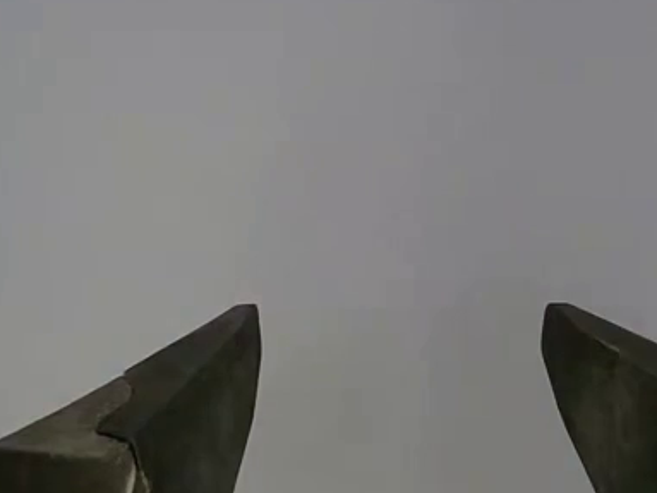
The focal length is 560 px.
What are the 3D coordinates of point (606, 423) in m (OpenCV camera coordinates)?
(0.042, 0.027, 0.083)

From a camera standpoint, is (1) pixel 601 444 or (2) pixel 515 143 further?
(2) pixel 515 143

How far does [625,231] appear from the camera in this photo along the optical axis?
23.9 cm

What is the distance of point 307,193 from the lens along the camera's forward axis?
0.786ft

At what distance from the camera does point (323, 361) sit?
0.23 m

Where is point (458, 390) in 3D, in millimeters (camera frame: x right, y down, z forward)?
(54, 60, 229)

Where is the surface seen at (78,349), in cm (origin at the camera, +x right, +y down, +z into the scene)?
(-10.1, 4.2, 22.9)

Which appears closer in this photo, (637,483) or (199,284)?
(637,483)

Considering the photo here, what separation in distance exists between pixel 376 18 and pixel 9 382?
219 mm

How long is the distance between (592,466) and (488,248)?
15.5 cm

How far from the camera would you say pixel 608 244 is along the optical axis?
238mm

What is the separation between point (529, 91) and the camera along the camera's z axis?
9.72 inches

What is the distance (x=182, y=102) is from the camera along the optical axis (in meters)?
0.24

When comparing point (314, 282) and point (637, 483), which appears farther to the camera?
point (314, 282)

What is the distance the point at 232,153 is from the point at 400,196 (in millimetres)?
75

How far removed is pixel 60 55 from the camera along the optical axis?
0.25m

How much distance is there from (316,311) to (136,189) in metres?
0.09

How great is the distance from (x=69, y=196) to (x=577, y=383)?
21.5 cm

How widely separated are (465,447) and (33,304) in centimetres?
18.6

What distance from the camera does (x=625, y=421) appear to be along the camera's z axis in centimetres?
7.8

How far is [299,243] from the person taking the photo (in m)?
0.24
